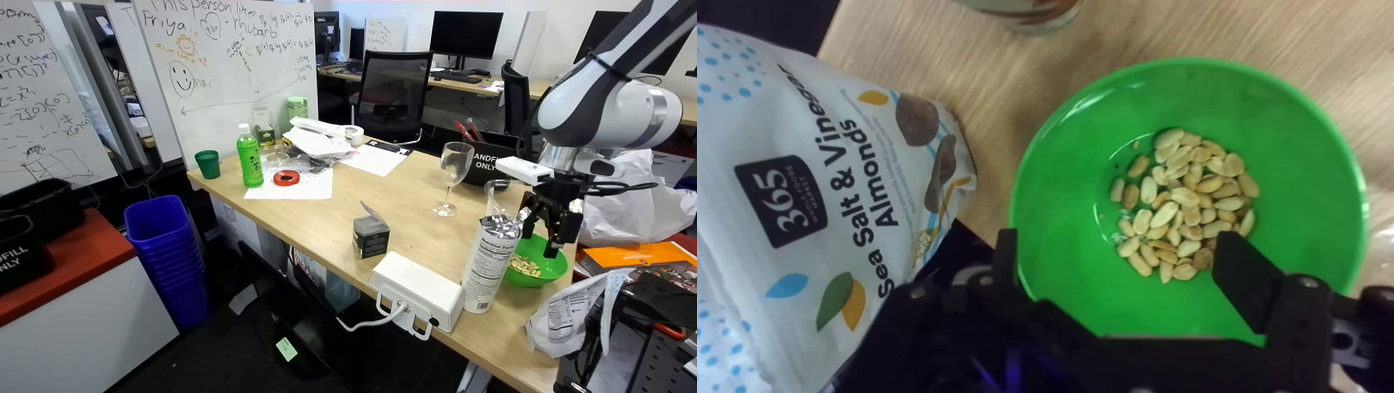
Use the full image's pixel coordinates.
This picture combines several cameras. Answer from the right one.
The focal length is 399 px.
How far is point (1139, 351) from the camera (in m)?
0.090
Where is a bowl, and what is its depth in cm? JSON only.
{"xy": [1067, 191], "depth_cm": 24.0}
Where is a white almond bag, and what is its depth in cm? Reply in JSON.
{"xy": [833, 191], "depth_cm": 16.6}
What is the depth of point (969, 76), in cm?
25.4
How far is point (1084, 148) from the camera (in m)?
0.227
